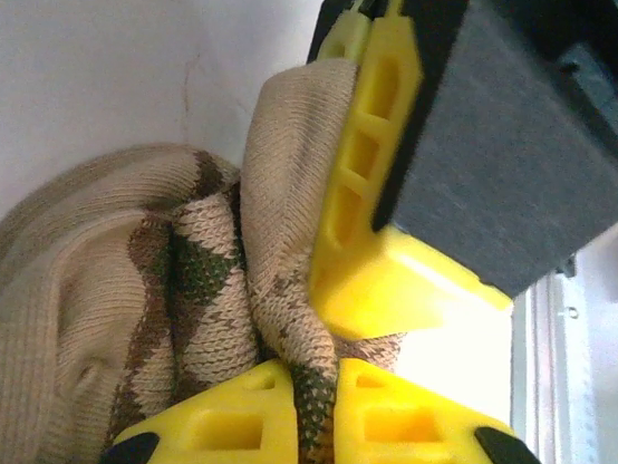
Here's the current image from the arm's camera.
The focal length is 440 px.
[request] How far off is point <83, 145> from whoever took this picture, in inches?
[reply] 3.8 inches
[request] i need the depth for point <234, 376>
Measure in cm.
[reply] 8.5 centimeters
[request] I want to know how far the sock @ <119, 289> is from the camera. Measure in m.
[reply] 0.084 meters
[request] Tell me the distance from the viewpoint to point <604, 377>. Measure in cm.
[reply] 39.7 centimeters
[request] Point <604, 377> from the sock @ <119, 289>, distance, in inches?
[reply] 17.8 inches
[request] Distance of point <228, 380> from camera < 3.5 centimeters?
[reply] no
